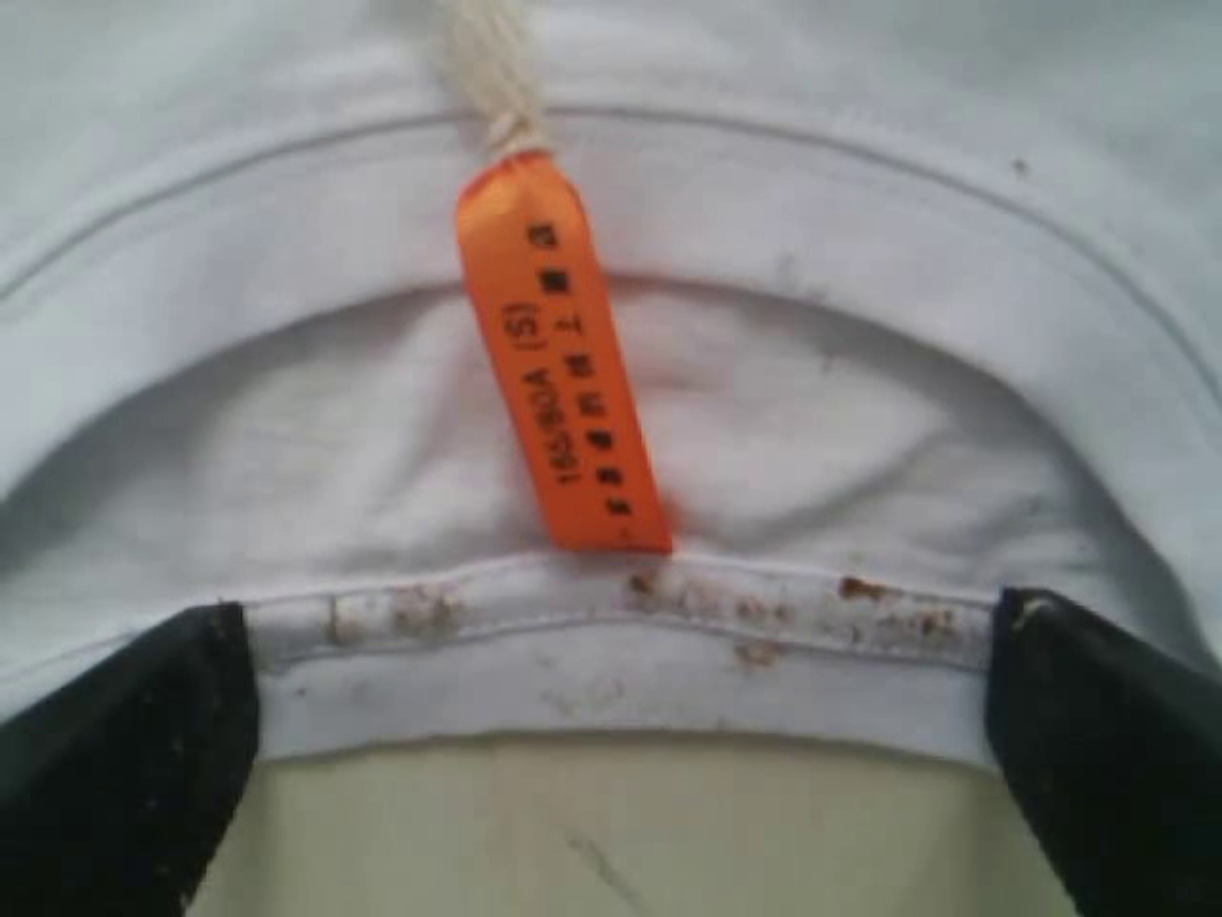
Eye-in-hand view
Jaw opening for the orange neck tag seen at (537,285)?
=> 1.3 cm.
